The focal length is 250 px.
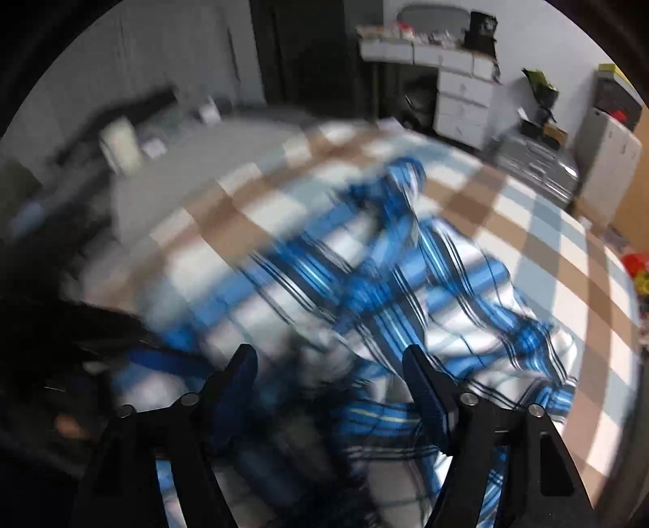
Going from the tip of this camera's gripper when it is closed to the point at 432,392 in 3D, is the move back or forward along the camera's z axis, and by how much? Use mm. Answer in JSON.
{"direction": "back", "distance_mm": 56}

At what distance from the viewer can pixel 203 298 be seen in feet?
0.698

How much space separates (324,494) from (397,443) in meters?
0.058

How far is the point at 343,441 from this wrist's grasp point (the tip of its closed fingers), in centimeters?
6.5

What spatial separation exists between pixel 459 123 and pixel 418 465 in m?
1.591

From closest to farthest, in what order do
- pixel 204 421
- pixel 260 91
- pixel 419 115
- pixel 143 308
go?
1. pixel 204 421
2. pixel 143 308
3. pixel 419 115
4. pixel 260 91

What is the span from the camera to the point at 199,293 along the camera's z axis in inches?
8.55

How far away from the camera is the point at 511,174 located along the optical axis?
35.59 inches

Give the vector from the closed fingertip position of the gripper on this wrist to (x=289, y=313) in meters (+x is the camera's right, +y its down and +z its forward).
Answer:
(-0.036, -0.010, 0.069)

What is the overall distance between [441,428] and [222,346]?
170mm

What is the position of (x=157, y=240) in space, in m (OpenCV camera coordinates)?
(-0.234, -0.054, 0.275)

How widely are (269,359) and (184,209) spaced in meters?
0.259

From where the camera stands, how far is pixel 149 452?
5.3 centimetres

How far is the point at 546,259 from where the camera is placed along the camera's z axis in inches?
8.85

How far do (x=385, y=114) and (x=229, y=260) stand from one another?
1.808m

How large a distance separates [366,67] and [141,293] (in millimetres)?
1865

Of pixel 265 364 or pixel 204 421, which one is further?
pixel 265 364

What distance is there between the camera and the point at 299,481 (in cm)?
12.2

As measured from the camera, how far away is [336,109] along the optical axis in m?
1.587

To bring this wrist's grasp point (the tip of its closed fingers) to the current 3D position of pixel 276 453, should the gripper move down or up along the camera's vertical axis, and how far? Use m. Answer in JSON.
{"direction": "down", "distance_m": 0.076}

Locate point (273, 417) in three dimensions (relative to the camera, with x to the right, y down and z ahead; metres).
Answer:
(-0.040, 0.092, 0.149)

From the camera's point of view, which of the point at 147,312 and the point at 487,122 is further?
the point at 487,122

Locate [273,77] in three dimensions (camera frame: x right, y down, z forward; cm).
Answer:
(-53.2, -183.4, 167.1)

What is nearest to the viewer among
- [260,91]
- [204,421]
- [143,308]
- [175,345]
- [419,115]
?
[204,421]

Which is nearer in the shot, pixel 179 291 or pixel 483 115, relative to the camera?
pixel 179 291

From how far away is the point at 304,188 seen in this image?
1.026ft

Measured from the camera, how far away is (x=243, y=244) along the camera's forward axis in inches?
9.92
